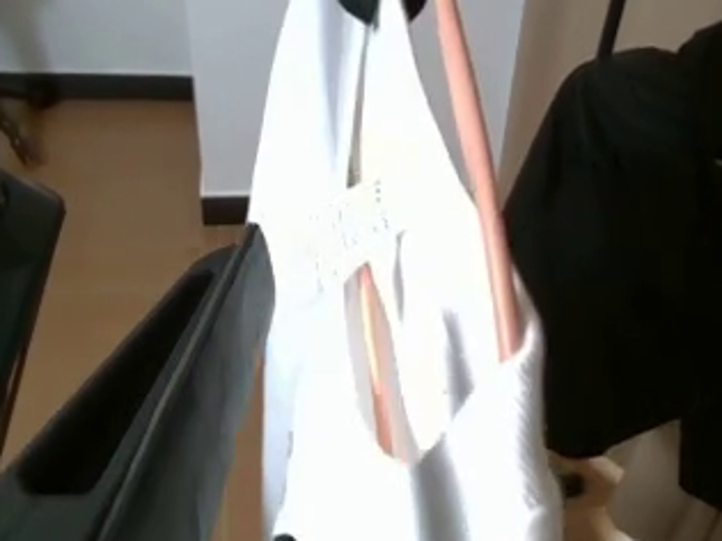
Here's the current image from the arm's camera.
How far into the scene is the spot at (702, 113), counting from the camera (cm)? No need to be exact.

53 cm.

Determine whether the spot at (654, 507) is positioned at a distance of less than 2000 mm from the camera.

Yes.

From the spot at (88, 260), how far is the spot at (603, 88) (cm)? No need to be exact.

Straight line: 157 cm.

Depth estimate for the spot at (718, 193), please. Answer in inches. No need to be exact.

The camera is 21 in from the spot at (718, 193).

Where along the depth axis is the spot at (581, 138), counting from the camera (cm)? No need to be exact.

Its depth is about 60 cm.

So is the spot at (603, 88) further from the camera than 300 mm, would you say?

Yes.

